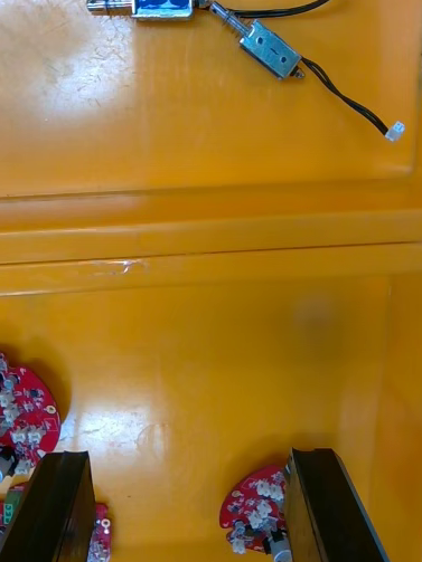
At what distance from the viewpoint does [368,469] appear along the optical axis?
12.94 inches

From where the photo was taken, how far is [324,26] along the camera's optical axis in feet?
0.738

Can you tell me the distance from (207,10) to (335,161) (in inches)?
4.18

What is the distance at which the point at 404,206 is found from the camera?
0.662 feet

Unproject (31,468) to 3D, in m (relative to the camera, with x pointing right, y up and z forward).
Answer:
(-0.119, -0.125, 0.292)

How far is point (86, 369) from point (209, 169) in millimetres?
148

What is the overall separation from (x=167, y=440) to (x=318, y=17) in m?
0.275

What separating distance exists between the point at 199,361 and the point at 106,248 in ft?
0.401

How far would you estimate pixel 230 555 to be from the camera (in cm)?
34.7

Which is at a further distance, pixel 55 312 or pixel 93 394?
pixel 93 394

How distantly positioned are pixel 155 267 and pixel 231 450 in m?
0.175

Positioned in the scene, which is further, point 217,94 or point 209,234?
point 217,94

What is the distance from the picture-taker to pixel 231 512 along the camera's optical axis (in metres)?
0.313

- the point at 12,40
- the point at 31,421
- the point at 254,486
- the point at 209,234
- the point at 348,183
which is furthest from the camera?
the point at 254,486

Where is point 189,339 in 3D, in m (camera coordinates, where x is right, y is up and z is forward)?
(-0.014, -0.036, 0.281)

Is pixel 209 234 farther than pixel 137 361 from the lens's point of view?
No

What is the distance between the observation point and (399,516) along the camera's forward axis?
0.297m

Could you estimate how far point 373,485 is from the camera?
33.0 centimetres

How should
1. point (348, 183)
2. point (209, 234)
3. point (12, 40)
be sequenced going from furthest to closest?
point (348, 183) → point (12, 40) → point (209, 234)

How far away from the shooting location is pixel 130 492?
1.047ft

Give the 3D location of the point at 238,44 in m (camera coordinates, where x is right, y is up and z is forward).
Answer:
(0.015, 0.125, 0.225)

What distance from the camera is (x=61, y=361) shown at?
27.9 cm

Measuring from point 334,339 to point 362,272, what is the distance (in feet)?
0.312
